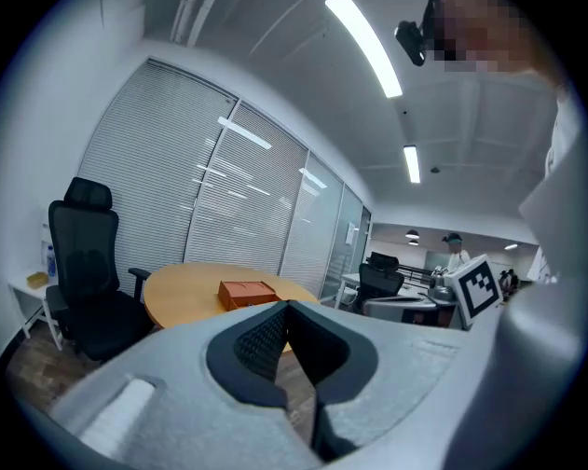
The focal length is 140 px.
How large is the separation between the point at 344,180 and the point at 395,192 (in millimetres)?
2352

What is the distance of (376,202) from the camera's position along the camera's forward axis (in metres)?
3.891

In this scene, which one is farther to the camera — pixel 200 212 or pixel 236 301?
pixel 200 212

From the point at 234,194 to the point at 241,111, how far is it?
2.947ft

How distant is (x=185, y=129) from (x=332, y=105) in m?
2.329

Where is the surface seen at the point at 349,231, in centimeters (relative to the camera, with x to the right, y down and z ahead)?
(121.9, -7.0, 294.2)

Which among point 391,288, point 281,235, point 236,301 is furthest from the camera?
point 281,235

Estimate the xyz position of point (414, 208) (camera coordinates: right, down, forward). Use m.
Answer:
(3.431, -0.747, 3.264)

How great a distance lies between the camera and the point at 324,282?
8.289 feet

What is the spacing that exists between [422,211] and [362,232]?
6.219ft

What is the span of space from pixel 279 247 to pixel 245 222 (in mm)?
536

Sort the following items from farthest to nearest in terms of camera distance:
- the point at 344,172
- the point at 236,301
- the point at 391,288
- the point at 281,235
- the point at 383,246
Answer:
the point at 383,246, the point at 344,172, the point at 281,235, the point at 391,288, the point at 236,301

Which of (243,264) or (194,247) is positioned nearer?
(194,247)

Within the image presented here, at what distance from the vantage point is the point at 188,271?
0.749 m

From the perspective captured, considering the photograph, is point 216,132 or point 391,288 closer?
point 216,132

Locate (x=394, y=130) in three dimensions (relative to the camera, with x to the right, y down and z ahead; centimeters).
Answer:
(190.4, -197.0, 193.5)

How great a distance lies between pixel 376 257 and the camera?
55.18 inches

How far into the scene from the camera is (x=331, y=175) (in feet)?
7.381

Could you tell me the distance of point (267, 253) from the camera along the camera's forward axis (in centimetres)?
160.2

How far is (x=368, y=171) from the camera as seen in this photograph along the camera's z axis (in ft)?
10.376

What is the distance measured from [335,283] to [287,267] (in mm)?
1487

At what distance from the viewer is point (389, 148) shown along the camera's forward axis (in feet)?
7.973

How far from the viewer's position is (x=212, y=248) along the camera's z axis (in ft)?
3.853
